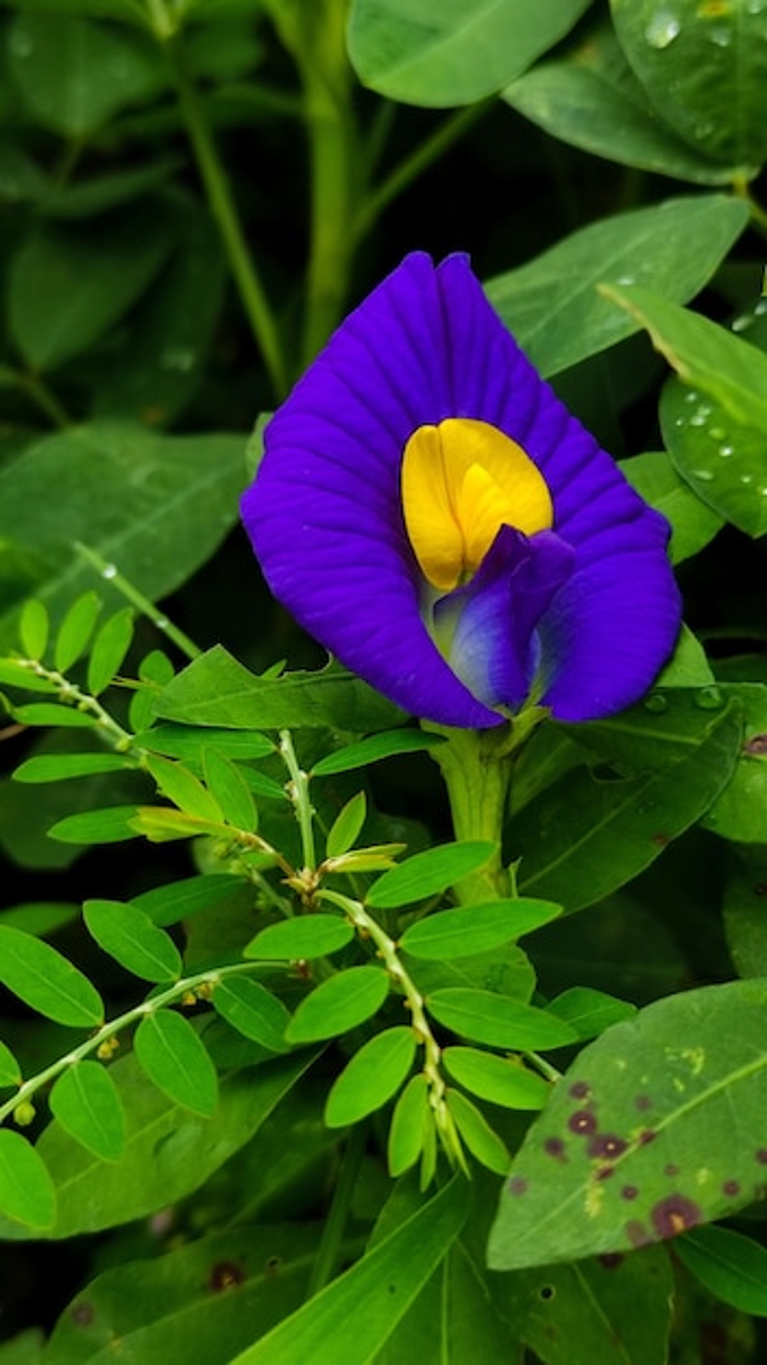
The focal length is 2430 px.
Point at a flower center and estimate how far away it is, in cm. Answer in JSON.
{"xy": [467, 496], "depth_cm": 22.2}
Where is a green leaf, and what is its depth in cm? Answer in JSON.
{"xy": [617, 262], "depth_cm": 26.2}
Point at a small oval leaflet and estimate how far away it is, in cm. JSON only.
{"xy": [476, 927], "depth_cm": 20.3}
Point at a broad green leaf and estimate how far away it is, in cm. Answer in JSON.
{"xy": [157, 1145], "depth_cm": 21.5}
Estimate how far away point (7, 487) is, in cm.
29.5
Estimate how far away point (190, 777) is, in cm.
21.1
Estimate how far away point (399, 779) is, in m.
0.303
